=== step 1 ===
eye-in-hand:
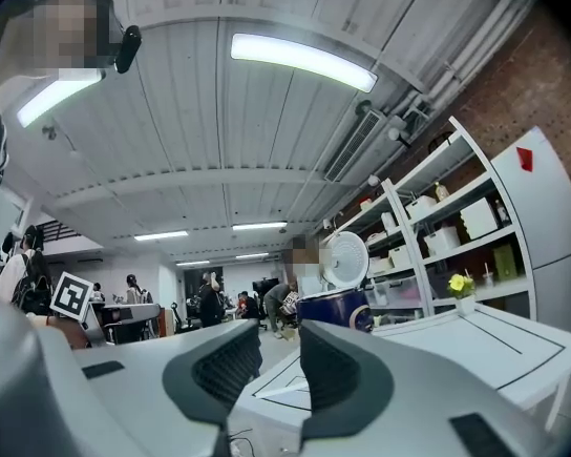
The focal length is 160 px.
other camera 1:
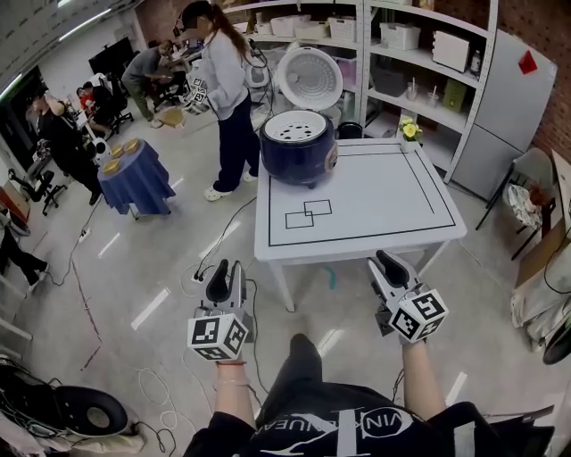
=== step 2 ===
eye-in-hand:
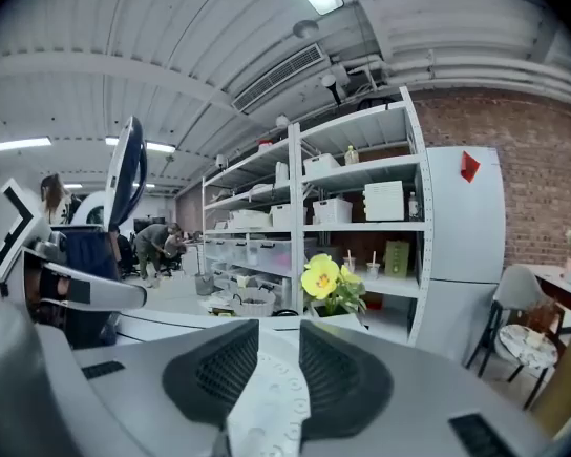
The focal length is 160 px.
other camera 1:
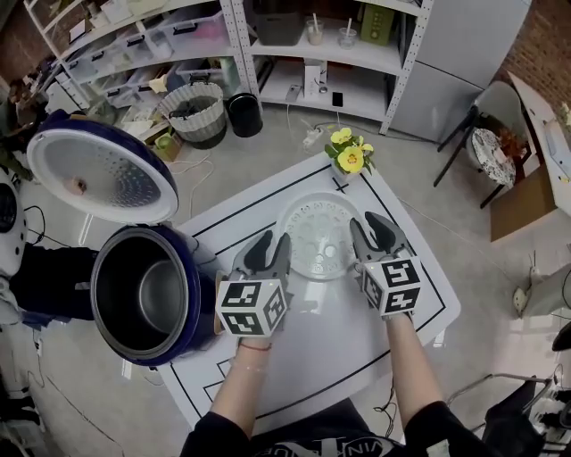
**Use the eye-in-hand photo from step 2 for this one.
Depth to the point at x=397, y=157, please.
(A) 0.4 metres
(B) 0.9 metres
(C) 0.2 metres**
B

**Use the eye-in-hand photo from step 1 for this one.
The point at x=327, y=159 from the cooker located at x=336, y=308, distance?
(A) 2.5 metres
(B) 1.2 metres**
A

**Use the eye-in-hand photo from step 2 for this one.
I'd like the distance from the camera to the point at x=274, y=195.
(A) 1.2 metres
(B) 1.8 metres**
B

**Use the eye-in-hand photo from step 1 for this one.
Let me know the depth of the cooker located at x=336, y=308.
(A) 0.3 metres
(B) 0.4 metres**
B

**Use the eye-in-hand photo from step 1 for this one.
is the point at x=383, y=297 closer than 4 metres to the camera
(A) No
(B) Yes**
B

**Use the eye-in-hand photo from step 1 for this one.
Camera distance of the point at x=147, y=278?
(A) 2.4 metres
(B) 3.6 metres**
B

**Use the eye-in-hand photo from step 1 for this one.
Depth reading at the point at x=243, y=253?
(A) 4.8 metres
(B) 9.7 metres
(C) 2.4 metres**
A

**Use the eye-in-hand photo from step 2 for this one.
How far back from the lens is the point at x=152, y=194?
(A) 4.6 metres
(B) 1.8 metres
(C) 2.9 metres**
A

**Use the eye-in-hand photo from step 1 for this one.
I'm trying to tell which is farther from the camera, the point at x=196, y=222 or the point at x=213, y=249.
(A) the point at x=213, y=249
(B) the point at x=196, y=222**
A

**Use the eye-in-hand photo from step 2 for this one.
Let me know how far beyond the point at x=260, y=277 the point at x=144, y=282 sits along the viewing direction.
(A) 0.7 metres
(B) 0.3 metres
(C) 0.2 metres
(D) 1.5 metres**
A

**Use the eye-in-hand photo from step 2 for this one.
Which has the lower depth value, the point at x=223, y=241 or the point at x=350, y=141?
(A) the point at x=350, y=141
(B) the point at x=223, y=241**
A

